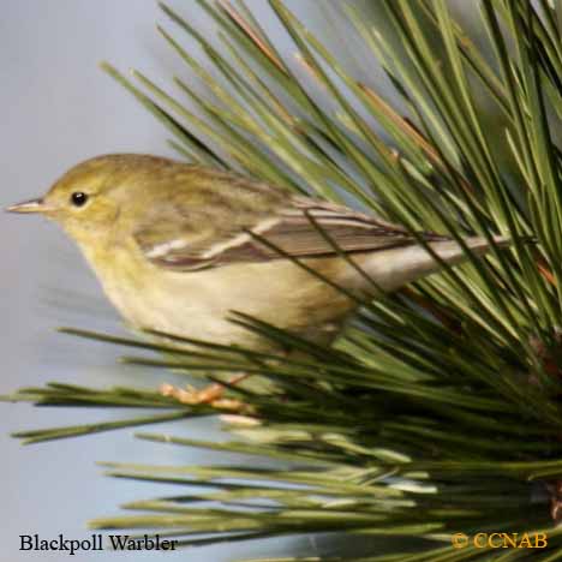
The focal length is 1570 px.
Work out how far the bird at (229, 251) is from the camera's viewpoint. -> Approx. 41.7 centimetres
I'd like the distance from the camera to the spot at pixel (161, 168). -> Approx. 46.3 centimetres
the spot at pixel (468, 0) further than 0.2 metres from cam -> Yes
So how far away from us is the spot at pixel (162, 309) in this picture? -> Approx. 39.9 centimetres
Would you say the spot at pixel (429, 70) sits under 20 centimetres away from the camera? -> No
